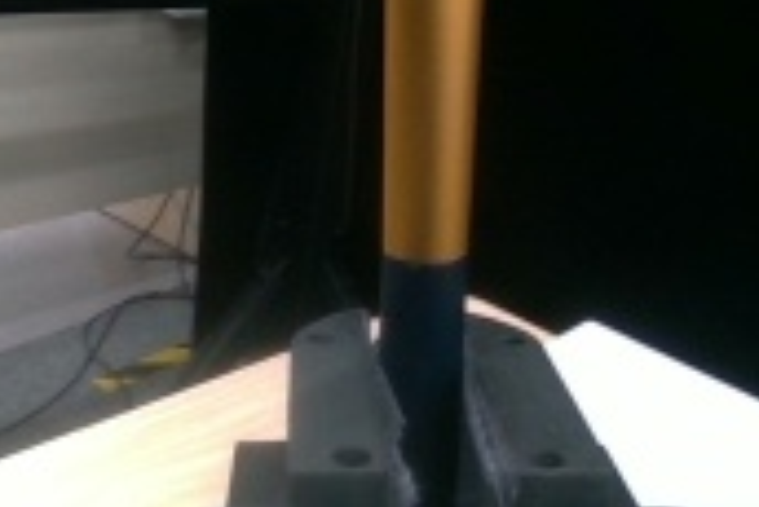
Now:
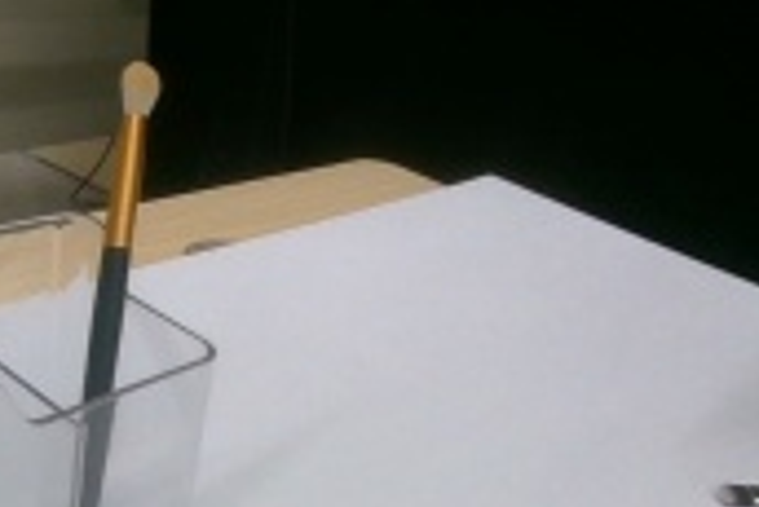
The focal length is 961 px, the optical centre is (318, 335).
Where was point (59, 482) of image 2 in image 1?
out of view
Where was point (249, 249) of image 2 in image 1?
hidden
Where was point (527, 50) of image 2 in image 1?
[612, 112]
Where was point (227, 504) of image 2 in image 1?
out of view
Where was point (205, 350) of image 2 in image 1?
out of view
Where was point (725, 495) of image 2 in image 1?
out of view
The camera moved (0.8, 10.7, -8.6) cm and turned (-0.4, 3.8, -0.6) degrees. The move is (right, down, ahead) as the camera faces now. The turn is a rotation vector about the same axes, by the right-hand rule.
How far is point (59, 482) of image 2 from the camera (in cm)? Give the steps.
Same point in image 1: out of view, so can't triangulate
Depth ~ 21.0 cm
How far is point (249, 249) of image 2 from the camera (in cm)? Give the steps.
Same point in image 1: hidden, so can't triangulate
Depth ~ 51.2 cm
